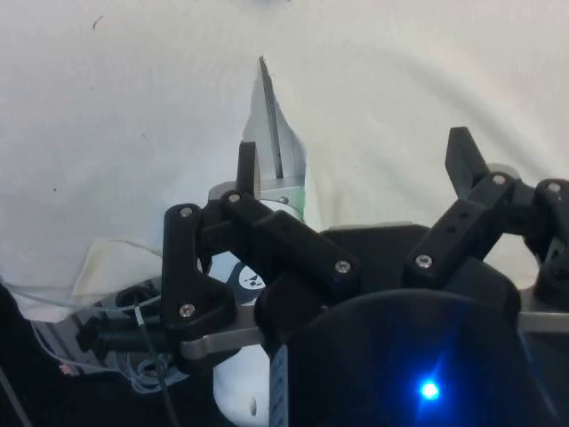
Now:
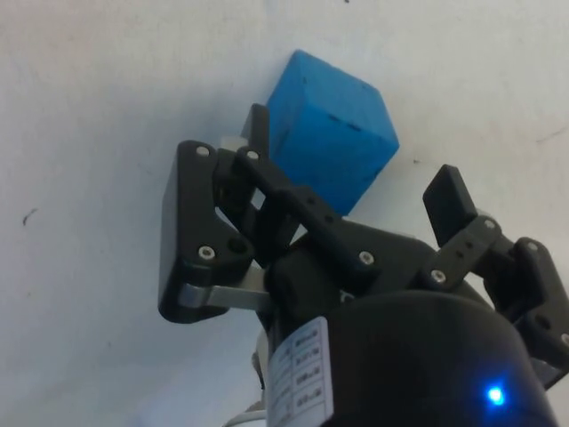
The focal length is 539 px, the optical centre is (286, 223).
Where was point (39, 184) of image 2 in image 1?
out of view
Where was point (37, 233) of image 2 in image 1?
[102, 35]
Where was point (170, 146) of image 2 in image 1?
out of view
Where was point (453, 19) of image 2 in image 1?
out of view
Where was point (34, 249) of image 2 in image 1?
[98, 48]
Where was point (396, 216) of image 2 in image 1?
[329, 25]
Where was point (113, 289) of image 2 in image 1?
[147, 84]
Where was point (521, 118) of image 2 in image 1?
out of view
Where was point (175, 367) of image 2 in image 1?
[188, 158]
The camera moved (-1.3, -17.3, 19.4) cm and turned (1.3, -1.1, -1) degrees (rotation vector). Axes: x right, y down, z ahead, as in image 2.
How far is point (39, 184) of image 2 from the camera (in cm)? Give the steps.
Match in image 1: out of view, so can't triangulate
Depth: about 30.0 cm
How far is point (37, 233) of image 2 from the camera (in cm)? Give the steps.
Match in image 1: (102, 35)
Lens distortion: small
Corrected for the turn = (102, 35) rotated by (-1.3, 1.1, 1) degrees = (118, 47)
Disparity in y = 47 - 233 = -186 px
Pixels from centre = 47 - 223 = -176 px
Depth = (focal length * move down - pixels from centre * move ahead) / disparity = (539 * (-17.3) - (-176) * 19.4) / (-186) = (-9324.7 - (-3414.4)) / (-186) = -5910.3 / (-186) = 31.8 cm
